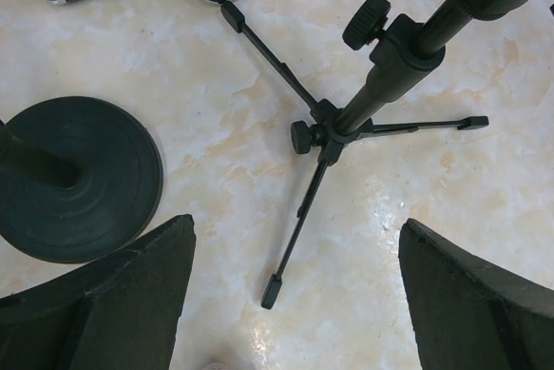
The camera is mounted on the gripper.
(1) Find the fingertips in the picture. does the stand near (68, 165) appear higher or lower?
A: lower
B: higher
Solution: B
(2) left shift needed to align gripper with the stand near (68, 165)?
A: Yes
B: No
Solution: A
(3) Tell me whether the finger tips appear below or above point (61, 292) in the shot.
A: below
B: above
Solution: B
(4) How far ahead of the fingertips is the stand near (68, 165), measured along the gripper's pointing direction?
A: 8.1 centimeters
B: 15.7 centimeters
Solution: A
